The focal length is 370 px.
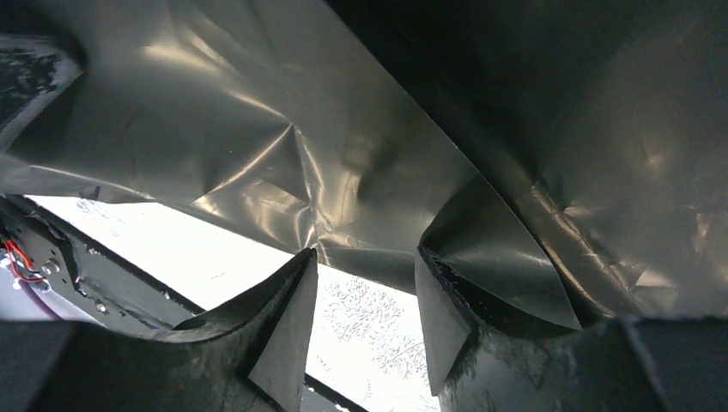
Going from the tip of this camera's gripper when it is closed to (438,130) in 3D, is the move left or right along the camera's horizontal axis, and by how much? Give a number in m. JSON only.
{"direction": "right", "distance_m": 0.025}

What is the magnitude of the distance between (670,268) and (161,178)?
22.0cm

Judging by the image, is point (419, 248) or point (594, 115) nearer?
point (594, 115)

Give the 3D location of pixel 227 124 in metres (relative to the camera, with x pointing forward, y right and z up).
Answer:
(0.158, -0.060, 0.037)

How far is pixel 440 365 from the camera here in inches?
3.76

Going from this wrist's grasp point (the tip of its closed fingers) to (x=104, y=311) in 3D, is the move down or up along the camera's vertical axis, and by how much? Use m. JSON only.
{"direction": "down", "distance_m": 0.076}

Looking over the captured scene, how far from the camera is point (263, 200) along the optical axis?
0.176 meters

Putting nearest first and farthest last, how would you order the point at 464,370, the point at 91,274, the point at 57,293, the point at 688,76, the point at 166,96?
the point at 464,370 < the point at 688,76 < the point at 166,96 < the point at 91,274 < the point at 57,293

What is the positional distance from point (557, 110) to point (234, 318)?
0.350 feet

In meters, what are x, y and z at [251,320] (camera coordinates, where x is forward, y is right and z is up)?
(0.076, -0.024, -0.023)

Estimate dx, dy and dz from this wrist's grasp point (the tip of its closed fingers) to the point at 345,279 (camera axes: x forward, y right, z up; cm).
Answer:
(4.5, -1.1, -1.8)

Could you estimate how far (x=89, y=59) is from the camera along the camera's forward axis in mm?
145

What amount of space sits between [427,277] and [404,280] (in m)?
0.060

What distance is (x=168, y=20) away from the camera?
13.4 cm

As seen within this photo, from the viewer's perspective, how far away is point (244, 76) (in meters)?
0.142

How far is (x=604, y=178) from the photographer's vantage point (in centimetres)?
11.7

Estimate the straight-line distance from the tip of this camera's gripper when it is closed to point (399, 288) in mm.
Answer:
41

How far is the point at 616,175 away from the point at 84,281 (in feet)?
1.346

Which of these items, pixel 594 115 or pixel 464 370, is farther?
pixel 594 115

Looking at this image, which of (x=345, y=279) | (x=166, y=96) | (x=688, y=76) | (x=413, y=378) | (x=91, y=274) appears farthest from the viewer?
(x=91, y=274)

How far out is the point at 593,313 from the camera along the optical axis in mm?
141

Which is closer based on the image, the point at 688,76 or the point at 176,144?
the point at 688,76

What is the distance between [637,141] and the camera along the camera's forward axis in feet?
0.355

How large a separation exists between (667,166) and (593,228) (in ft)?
0.093

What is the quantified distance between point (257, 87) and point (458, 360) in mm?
120

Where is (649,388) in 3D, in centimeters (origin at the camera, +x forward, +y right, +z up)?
(3.0, 2.3, -1.4)

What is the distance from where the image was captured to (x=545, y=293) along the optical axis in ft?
0.475
